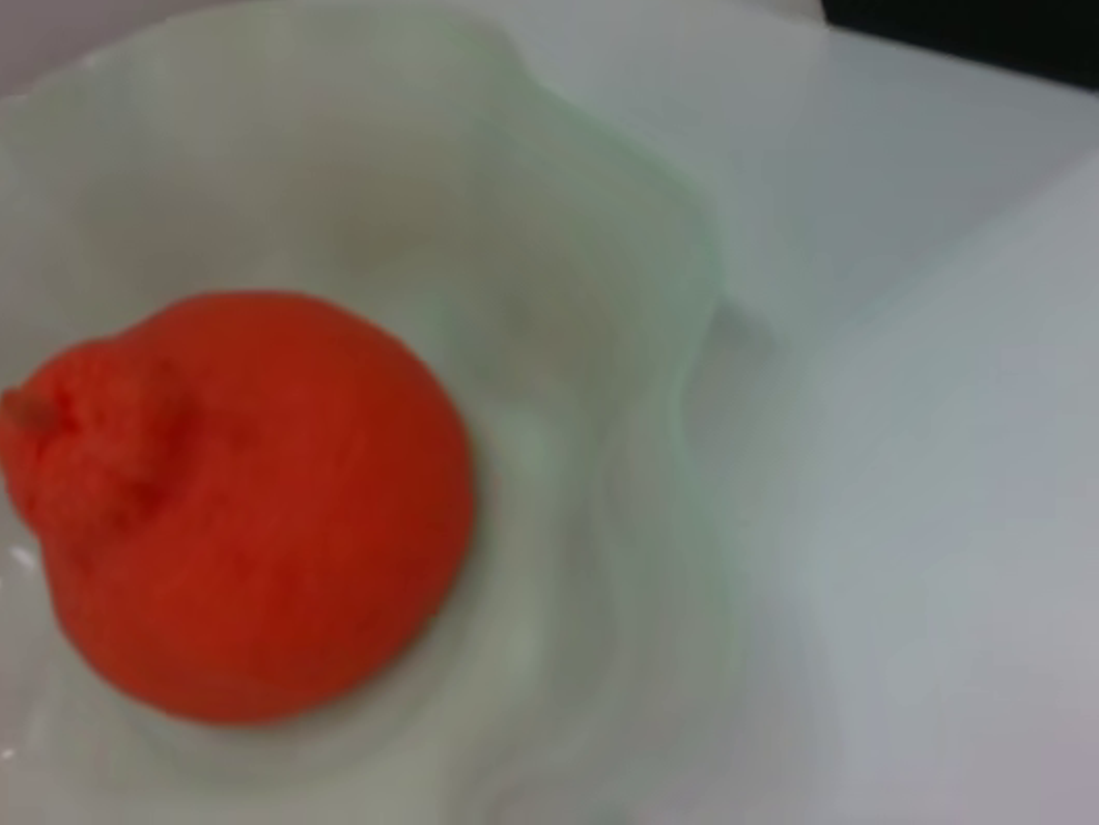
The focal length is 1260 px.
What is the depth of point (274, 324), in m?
0.234
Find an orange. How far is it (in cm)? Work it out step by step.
Location: (243, 498)
Edges: (48, 583), (461, 421)
Apparent size = sqrt((461 - 48)**2 + (583 - 421)**2) = 444 px
Real size ~ 7.9 cm
Distance = focal length * real size / apparent size = 1260 * 7.9 / 444 = 22.4 cm
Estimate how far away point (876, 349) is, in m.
0.248
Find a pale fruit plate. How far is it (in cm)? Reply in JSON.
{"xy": [585, 245], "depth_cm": 24.0}
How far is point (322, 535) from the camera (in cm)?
21.7
